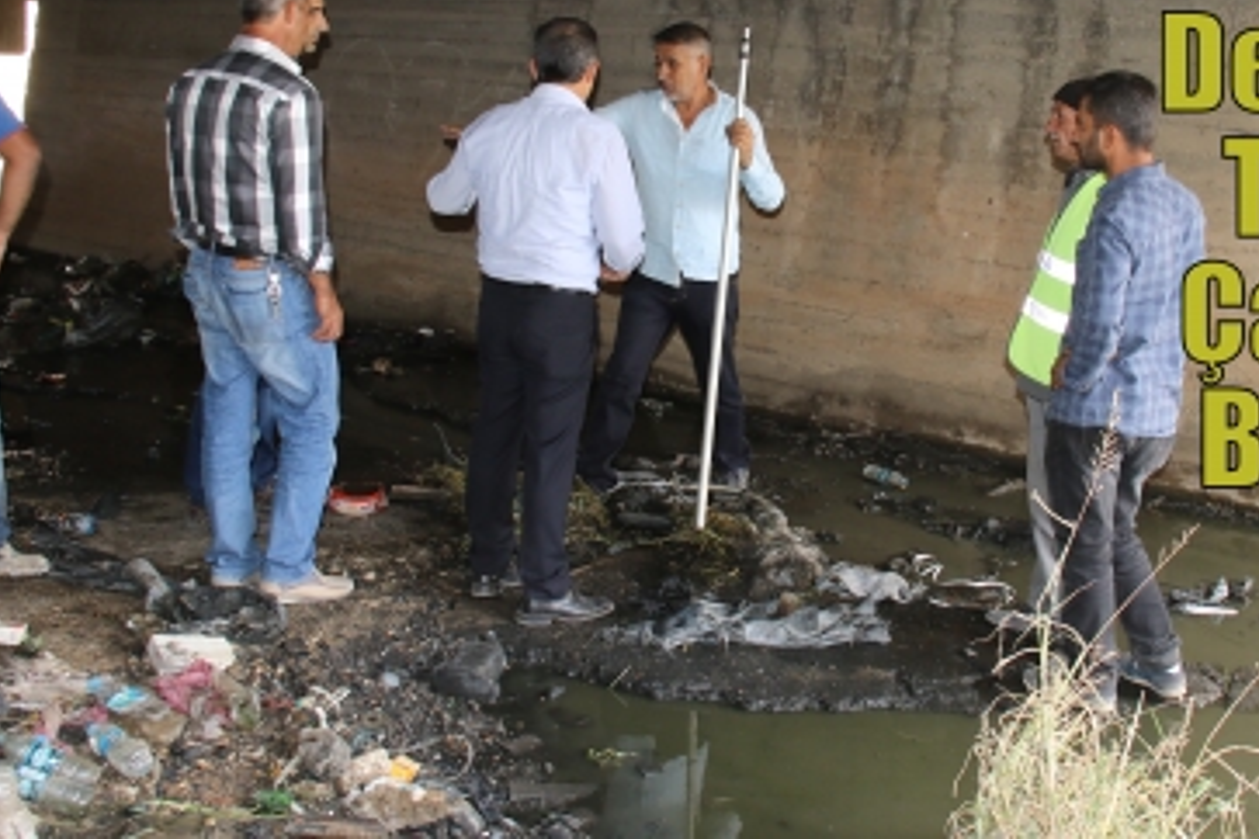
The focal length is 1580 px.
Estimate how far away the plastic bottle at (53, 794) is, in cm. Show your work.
Edges: (19, 782), (95, 795)
Actual size: about 19.8 cm
Size in pixels = sqrt((95 - 19)^2 + (795 - 782)^2) = 77 px
Depth = focal length * actual size / size in pixels = 1580 * 19.8 / 77 = 406.3 cm
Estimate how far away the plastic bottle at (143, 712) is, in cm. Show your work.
Edges: (88, 680), (181, 736)
Actual size: about 30.6 cm
Size in pixels = sqrt((181 - 88)^2 + (736 - 680)^2) = 109 px
Depth = focal length * actual size / size in pixels = 1580 * 30.6 / 109 = 443.6 cm
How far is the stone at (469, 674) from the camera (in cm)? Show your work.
Edges: (432, 669), (506, 669)
Actual size: about 24.0 cm
Size in pixels = 506 - 432 = 74 px
Depth = focal length * actual size / size in pixels = 1580 * 24.0 / 74 = 512.4 cm
